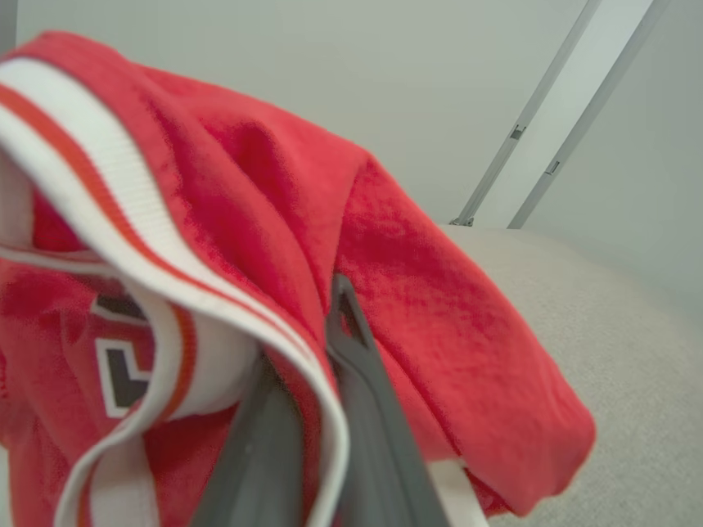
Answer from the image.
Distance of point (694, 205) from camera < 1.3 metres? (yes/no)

yes

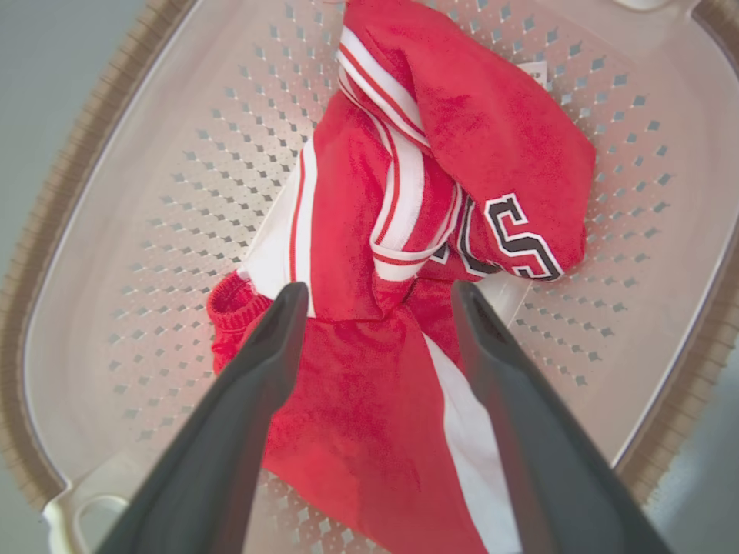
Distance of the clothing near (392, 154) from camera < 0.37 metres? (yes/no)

yes

